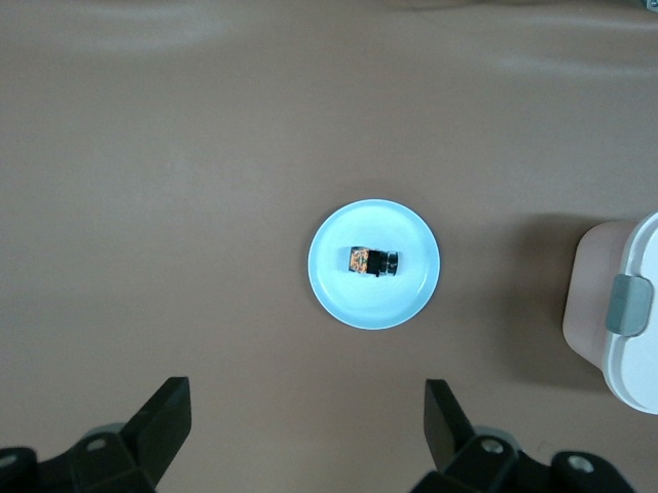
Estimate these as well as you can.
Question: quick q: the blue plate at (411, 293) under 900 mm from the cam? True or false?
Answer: True

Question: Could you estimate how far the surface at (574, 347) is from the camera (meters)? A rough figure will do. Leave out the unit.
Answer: 0.56

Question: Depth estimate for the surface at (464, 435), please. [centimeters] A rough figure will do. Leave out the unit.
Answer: 12

